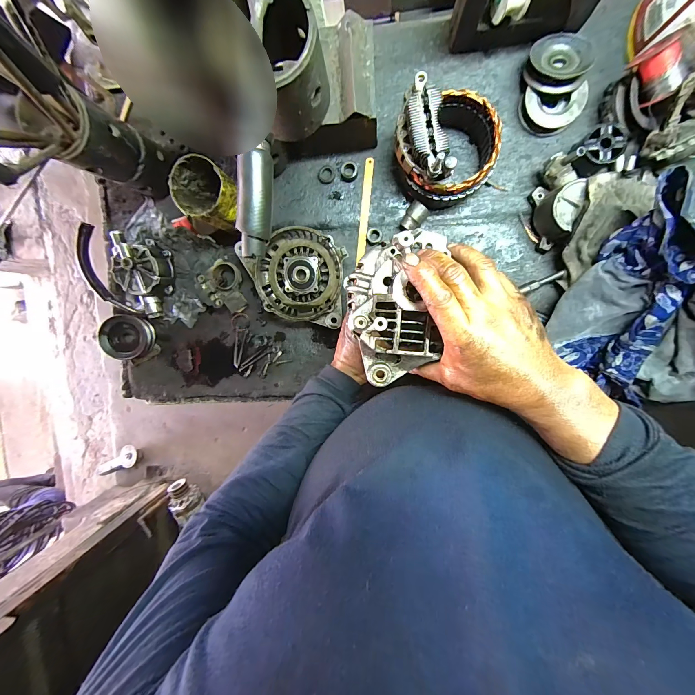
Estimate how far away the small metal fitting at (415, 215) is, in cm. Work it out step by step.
Opposite edges: (419, 201), (400, 230)
Actual span ≈ 5.1 cm
Apparent span = sqrt((419 - 400)^2 + (230 - 201)^2) = 35 px
Focal length ≈ 300 px
Distance from the camera = focal length * actual span / apparent span = 300 * 5.1 / 35 = 43.7 cm
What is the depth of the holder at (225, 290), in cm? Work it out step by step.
Opposite edges: (210, 266), (243, 311)
Actual span ≈ 9.4 cm
Apparent span = sqrt((243 - 210)^2 + (311 - 266)^2) = 56 px
Distance from the camera = focal length * actual span / apparent span = 300 * 9.4 / 56 = 50.4 cm
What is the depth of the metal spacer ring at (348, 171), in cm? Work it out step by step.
Opposite edges: (349, 160), (349, 182)
Actual span ≈ 3.3 cm
Apparent span = 182 - 160 = 22 px
Distance from the camera = focal length * actual span / apparent span = 300 * 3.3 / 22 = 45.0 cm
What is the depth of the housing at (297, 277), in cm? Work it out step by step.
Opposite edges: (235, 252), (346, 252)
Actual span ≈ 17.8 cm
Apparent span = 346 - 235 = 111 px
Distance from the camera = focal length * actual span / apparent span = 300 * 17.8 / 111 = 48.1 cm
